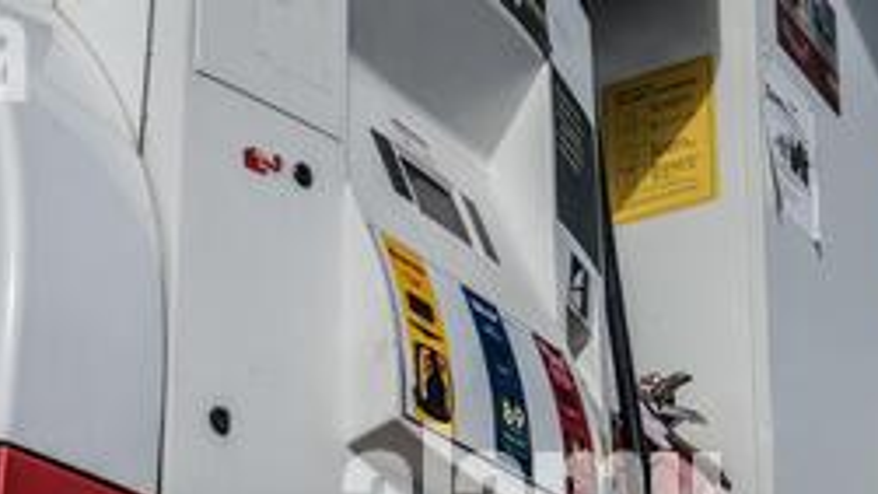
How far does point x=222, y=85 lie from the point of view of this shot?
2943 millimeters
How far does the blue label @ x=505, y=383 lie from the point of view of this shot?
3236 millimeters
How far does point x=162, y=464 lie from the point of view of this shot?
2761 millimeters
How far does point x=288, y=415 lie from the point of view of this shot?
2916 millimeters
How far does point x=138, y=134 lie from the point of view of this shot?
2881 millimeters
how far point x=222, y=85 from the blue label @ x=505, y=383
533 millimeters
